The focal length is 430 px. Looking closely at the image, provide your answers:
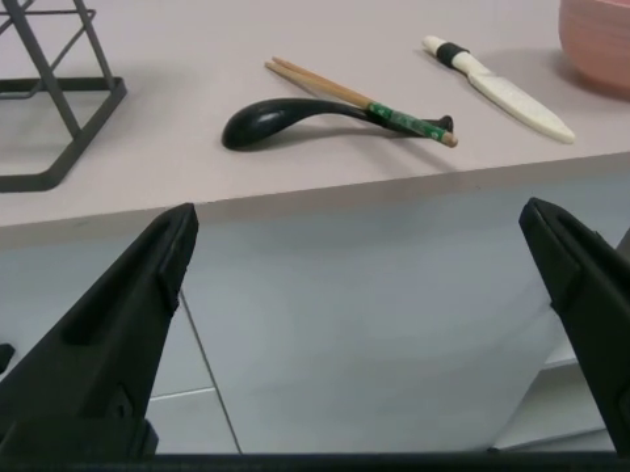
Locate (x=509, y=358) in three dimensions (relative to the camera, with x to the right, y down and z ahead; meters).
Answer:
(0.230, 0.145, 0.497)

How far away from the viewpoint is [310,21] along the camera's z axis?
544 mm

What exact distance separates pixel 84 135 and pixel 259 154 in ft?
0.415

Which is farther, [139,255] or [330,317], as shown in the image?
[330,317]

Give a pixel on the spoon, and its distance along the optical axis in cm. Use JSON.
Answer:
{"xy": [263, 122], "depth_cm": 29.6}

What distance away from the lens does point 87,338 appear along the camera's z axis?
8.6 cm

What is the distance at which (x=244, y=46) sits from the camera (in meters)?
0.472

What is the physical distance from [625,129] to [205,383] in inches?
16.37

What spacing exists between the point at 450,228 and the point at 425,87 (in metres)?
0.138

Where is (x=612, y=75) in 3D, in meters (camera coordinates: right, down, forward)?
(0.241, -0.130, 0.341)

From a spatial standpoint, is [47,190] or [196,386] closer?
[47,190]

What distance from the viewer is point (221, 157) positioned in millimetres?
299

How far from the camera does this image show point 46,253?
0.285 m

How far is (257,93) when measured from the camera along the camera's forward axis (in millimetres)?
377

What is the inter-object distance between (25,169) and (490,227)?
335 mm

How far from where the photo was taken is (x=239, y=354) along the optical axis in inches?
15.37

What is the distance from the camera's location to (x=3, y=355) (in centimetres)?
33.6

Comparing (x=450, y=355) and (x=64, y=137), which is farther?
(x=450, y=355)
